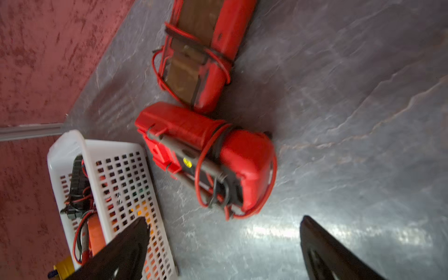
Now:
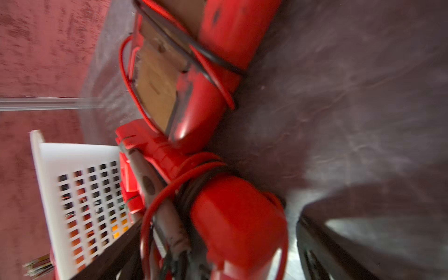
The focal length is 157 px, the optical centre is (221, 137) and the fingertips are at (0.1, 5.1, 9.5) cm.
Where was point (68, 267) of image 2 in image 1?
[111, 233]
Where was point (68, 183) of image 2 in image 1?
[102, 167]
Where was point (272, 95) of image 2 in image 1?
[247, 74]
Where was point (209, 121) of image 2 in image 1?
[218, 91]
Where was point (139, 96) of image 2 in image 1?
[169, 86]
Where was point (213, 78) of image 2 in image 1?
[221, 64]
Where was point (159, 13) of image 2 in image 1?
[186, 36]
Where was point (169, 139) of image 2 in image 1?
[195, 106]
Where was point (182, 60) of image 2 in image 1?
[201, 58]
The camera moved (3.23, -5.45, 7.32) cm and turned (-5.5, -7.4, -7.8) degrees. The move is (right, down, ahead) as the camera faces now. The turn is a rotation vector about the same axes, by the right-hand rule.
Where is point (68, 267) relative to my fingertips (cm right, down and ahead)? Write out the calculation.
Same point in image 1: (111, 233)
Lens distortion: small
Without the rotation = (111, 233) rotated by (5.5, 7.4, 7.8) degrees = (134, 195)
Shift in y = 195 - 267 = -72 px
Pixels from centre = 195 - 137 = 58 px
Depth = (focal length * move down - pixels from centre * move ahead) / shift = (157 * (-5.45) - 58 * 7.32) / (-72) = (-855.65 - 424.56) / (-72) = -1280.21 / (-72) = 17.8 cm
Right of the camera ~ -17.3 cm
Down from the camera ~ 13.8 cm
From the fingertips = (right, down, depth) - fingertips = (-17.3, 13.8, 17.8) - (0.1, 5.1, 9.5) = (-17.4, 8.7, 8.3) cm
Between the fingers? no
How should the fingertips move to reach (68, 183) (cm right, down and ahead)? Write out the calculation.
Same point in image 1: (102, 167)
Lens distortion: small
Without the rotation = (102, 167) rotated by (5.5, 7.4, 7.8) degrees = (130, 136)
Shift in x = 130 - 68 = 62 px
Pixels from centre = 130 - 221 = -91 px
Depth = (focal length * move right - pixels from centre * move ahead) / shift = (157 * 3.23 - (-91) * 7.32) / 62 = (507.11 - (-666.12)) / 62 = 1173.23 / 62 = 18.9 cm
Right of the camera ~ -18.5 cm
Down from the camera ~ 5.2 cm
From the fingertips = (right, down, depth) - fingertips = (-18.5, 5.2, 18.9) - (0.1, 5.1, 9.5) = (-18.6, 0.1, 9.4) cm
Between the fingers? no
